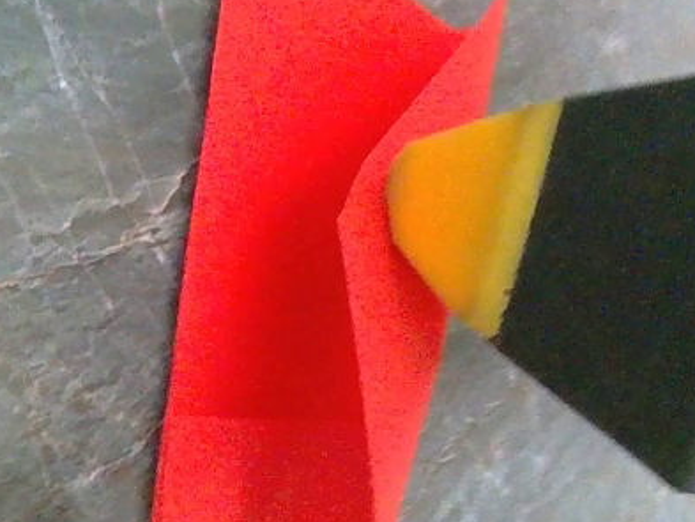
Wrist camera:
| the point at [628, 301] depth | 9.2 centimeters. |
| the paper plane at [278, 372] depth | 12.6 centimeters. |
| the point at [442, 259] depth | 11.2 centimeters. |
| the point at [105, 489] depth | 10.4 centimeters. |
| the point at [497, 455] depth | 19.1 centimeters. |
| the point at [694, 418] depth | 8.8 centimeters. |
